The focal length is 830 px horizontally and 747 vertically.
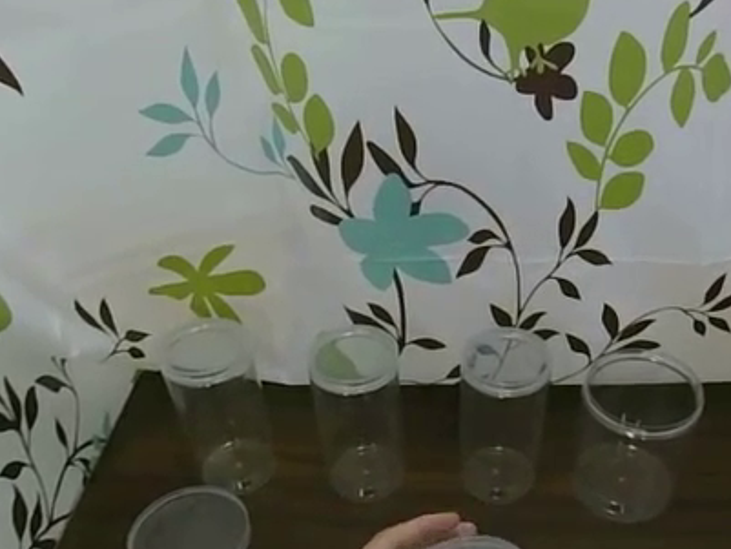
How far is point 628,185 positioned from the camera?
1.965ft

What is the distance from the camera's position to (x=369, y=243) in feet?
2.261

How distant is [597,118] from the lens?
563mm

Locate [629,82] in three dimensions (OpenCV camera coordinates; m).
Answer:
(0.175, -0.141, 0.537)

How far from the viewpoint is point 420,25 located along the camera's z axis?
536 millimetres

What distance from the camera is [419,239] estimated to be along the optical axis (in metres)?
0.675

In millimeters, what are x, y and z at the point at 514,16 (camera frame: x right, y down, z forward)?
(95, -180, 520)

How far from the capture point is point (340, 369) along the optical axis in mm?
816

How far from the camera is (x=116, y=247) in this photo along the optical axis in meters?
0.696

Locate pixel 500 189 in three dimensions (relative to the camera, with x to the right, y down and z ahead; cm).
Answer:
(10.3, -7.2, 62.8)

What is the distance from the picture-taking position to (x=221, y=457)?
800 mm

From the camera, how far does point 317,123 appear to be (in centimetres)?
60.8
